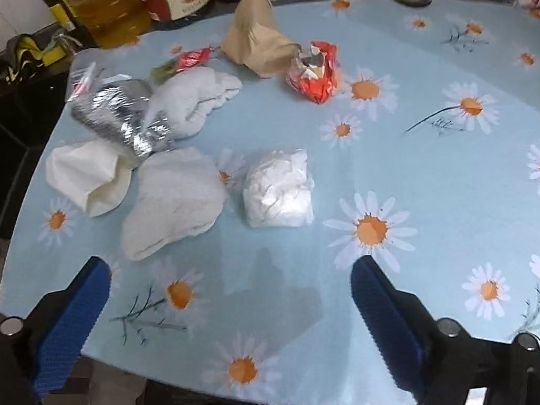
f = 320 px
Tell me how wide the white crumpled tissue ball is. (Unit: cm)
About 4.9 cm.
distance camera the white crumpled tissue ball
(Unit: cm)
About 21.2 cm.
